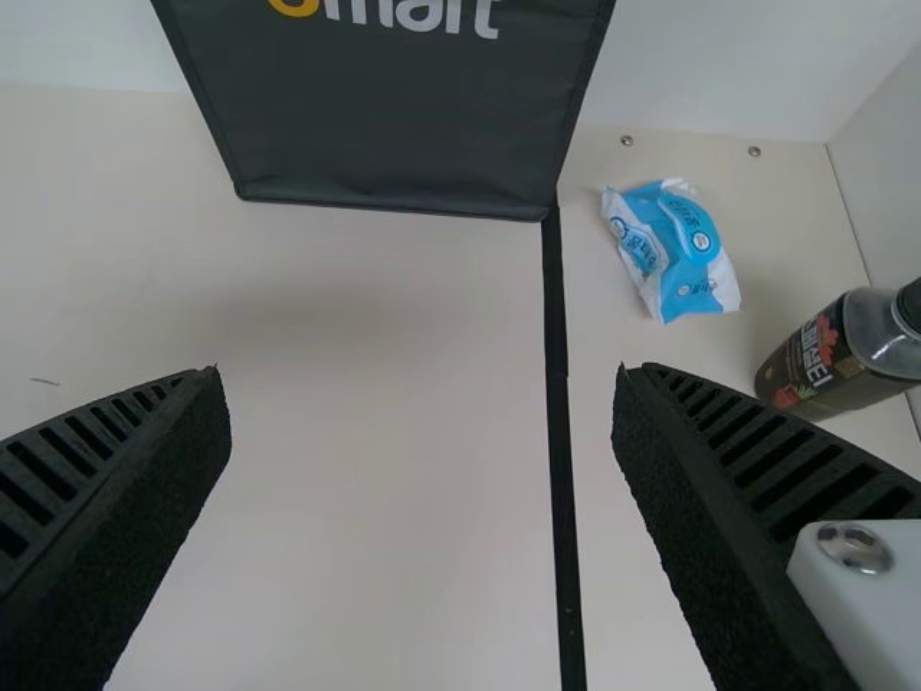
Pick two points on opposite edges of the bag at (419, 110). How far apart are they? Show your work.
Physical span ≈ 29.1 cm
Opposite edges: (202, 110), (577, 110)
Apparent span = 577 - 202 = 375 px
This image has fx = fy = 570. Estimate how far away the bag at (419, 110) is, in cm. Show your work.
Depth = focal length · physical span / apparent span = 570 · 29.1 / 375 = 44.2 cm
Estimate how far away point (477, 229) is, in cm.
52.9
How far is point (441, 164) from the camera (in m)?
0.48
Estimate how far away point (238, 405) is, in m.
0.44
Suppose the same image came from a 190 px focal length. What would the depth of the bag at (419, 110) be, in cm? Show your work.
Depth = focal length · physical span / apparent span = 190 · 29.1 / 375 = 14.7 cm
